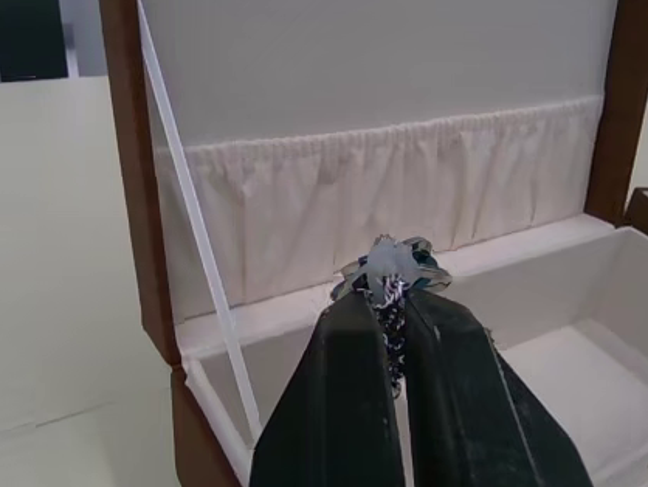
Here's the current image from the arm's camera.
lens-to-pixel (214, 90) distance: 0.195 m
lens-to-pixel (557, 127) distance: 0.272 m
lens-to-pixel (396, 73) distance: 0.226 m
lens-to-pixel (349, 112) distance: 0.221 m
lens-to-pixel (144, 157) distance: 0.169 m
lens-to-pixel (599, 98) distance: 0.280 m
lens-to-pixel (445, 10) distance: 0.227 m
